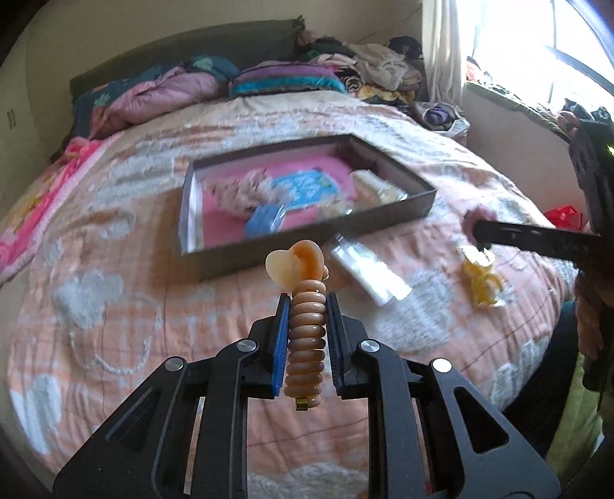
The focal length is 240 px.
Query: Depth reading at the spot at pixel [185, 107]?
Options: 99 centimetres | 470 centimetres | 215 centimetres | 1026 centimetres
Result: 99 centimetres
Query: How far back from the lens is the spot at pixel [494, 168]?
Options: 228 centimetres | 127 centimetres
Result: 127 centimetres
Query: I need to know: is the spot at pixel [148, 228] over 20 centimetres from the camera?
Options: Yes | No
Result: Yes
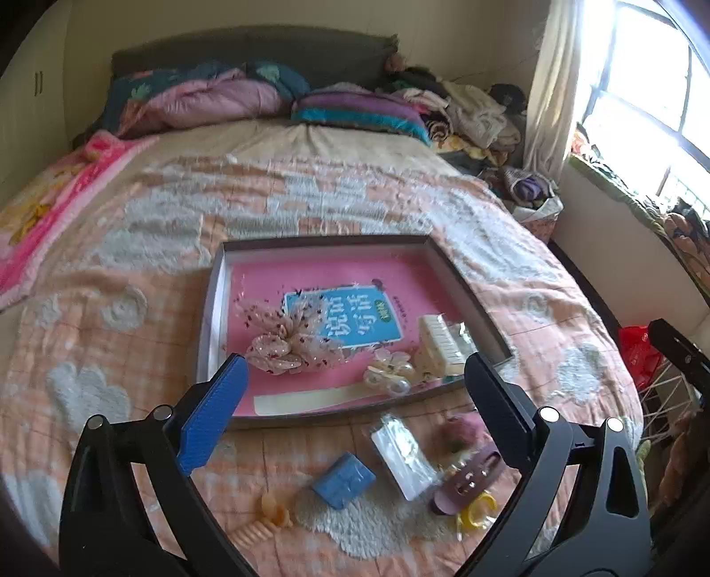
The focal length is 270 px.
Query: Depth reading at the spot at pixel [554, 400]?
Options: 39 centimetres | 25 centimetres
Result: 25 centimetres
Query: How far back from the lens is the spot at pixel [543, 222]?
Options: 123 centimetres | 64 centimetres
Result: 123 centimetres
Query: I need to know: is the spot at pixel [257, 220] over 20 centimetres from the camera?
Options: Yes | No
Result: Yes
